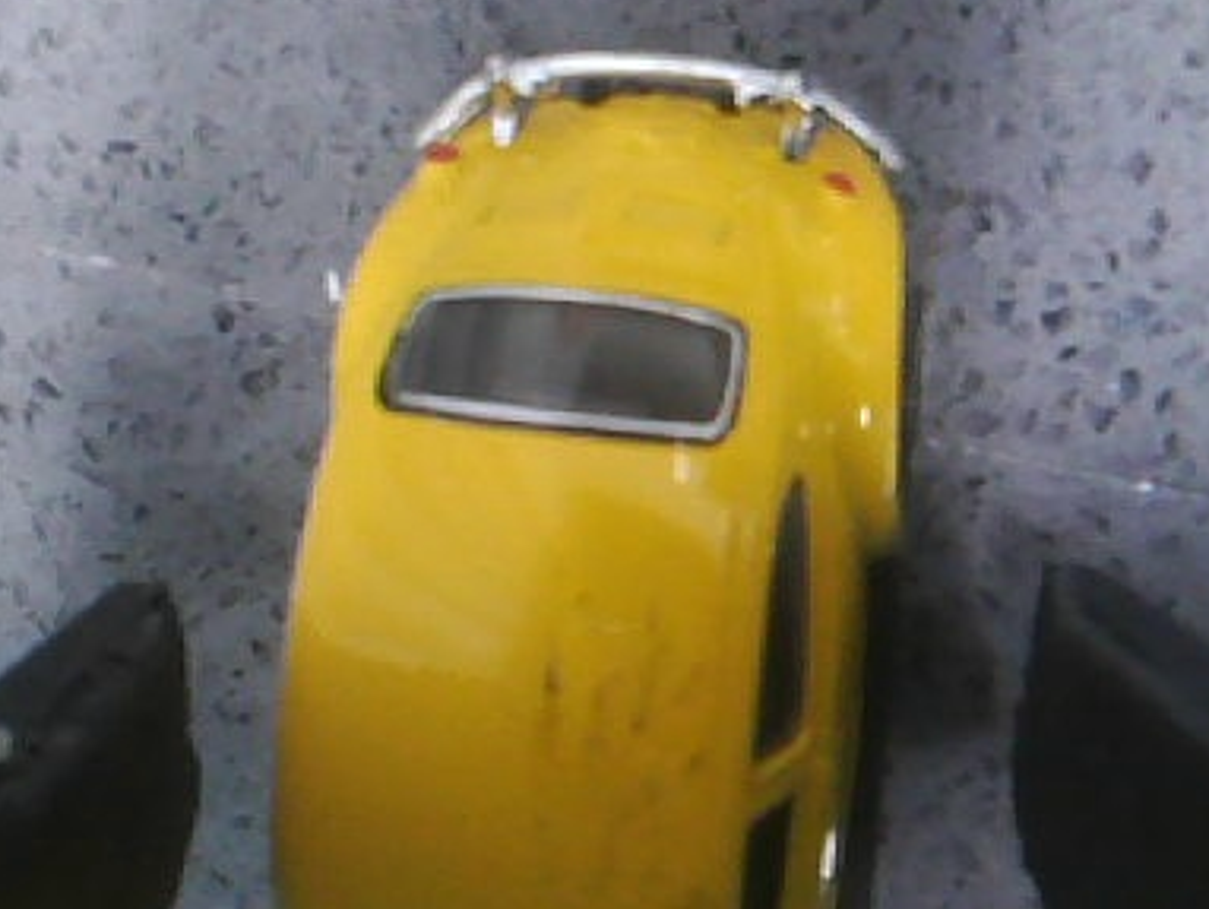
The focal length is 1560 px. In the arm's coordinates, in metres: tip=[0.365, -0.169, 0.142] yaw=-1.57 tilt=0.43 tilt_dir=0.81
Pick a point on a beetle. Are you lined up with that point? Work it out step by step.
Beetle: at (574, 673)
Where the gripper would land: (585, 764)
Offset right in the picture ≈ 0.002 m
Offset up in the picture ≈ 0.011 m
Picture right, in the arm's axes = (cos(yaw), sin(yaw)) = (cos(-1.57), sin(-1.57)) = (0.001, -1.000)
Picture up, in the arm's axes = (-sin(yaw), cos(yaw)) = (1.000, 0.001)
Move = offset right × picture right + offset up × picture up = 0.002 × (0.001, -1.000) + 0.011 × (1.000, 0.001) = (0.011, -0.002) m
Target = tip + move = (0.365, -0.169) + (0.011, -0.002) = (0.376, -0.171) m
Distance to move = √(0.011² + (-0.002)²) = 0.011 m
Lined up (within 0.02 m)? 0.011 < 0.02, so yes
